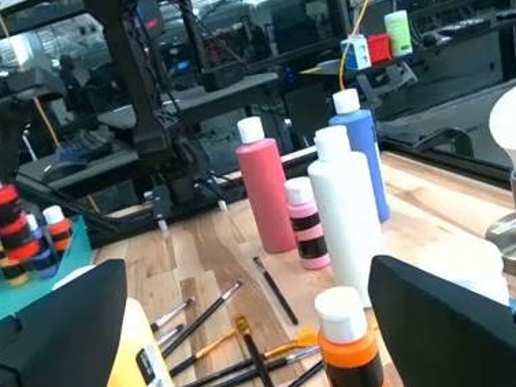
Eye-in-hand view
Query: If I tell a helper to swap the orange-and-black striped bottle at (346,335) with the pink bottle at (262,168), in which direction would they carry the orange-and-black striped bottle at (346,335) across the image, right or left?
Result: left
Query: For someone behind the camera facing the same way, is the orange-and-black striped bottle at (346,335) on their right-hand side?
Result: yes
Query: Making a collage where they overlap and the real depth order is kept, which of the orange-and-black striped bottle at (346,335) or the pink bottle at (262,168) goes behind?
Result: the pink bottle
